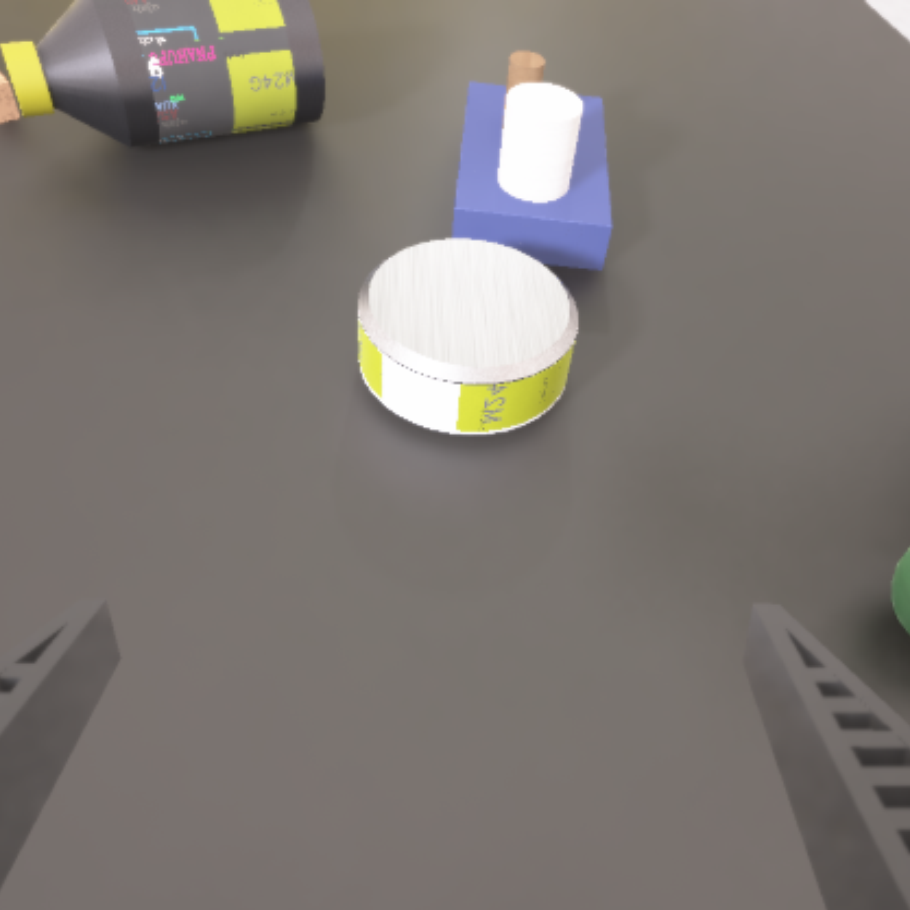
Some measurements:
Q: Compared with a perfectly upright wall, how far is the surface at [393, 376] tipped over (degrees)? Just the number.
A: 0
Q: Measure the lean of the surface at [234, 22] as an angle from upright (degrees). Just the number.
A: 50
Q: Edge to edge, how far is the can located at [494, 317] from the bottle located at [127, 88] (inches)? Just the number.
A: 5.3
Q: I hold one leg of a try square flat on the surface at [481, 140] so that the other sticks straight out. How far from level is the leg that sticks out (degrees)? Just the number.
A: 90
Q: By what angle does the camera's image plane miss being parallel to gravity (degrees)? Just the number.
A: 47
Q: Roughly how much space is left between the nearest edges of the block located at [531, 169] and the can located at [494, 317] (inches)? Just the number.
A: 1.4
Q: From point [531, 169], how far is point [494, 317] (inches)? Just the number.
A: 4.0
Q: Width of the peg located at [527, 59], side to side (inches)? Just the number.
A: 0.7
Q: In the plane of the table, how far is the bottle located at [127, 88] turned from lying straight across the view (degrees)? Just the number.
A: 25
